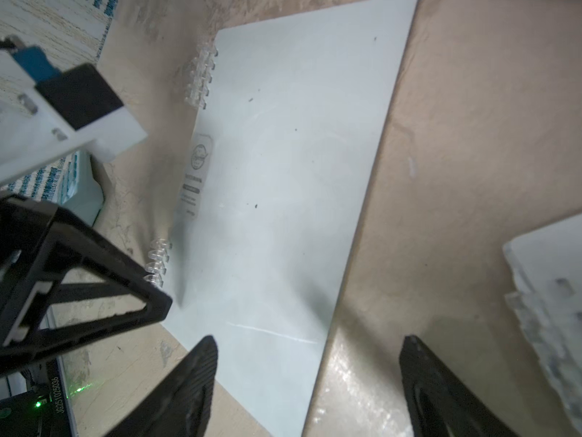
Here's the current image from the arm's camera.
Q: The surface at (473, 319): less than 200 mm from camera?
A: Yes.
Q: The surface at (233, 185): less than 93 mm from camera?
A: No.
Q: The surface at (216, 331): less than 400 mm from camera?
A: Yes.
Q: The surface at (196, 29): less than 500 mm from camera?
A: Yes.
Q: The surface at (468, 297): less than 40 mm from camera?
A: No.
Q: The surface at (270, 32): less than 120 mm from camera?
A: No.
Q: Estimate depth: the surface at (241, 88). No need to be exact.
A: Around 180 mm.
